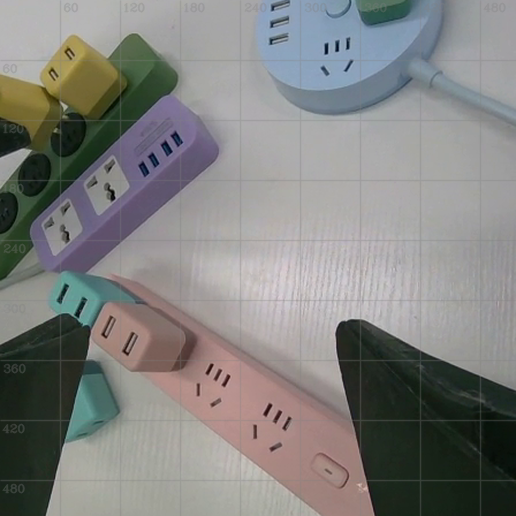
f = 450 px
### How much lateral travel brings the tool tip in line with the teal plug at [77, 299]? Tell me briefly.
79 millimeters left, approximately.

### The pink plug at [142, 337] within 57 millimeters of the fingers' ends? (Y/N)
N.

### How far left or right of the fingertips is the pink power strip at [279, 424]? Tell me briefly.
35 millimeters right or so.

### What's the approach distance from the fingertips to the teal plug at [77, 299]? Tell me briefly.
73 millimeters in the pointing direction.

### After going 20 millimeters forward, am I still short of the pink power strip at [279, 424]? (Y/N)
N.

